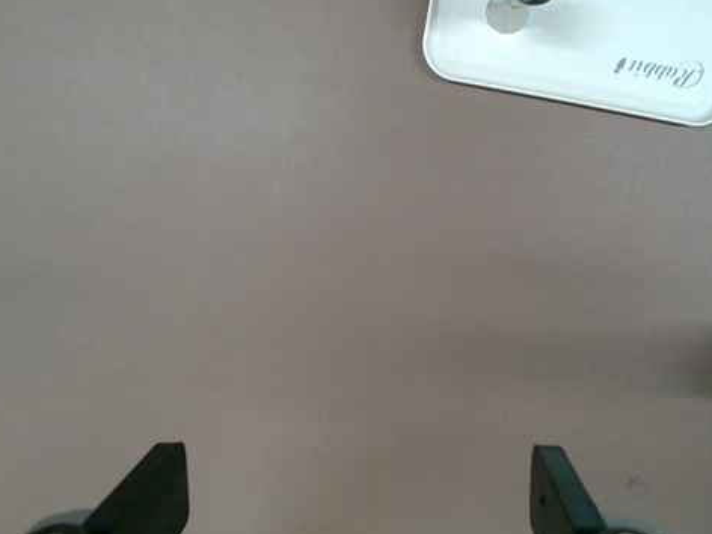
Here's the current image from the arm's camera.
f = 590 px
Input: How far away from the viewer does point (x=569, y=195) sit, in centimeters?
Output: 57.5 centimeters
Input: From the viewpoint of this shot, is point (x=673, y=392) under 88 centimeters away? True or false?
Output: True
Input: What's the distance to point (x=392, y=362) from the camera position, in centimeters?
Output: 61.4 centimeters
Input: Estimate depth: point (x=309, y=210). Give it in centimeters.
Output: 59.2 centimeters
Input: what depth is point (x=414, y=159) at
Give it in centimeters.
Output: 57.8 centimeters
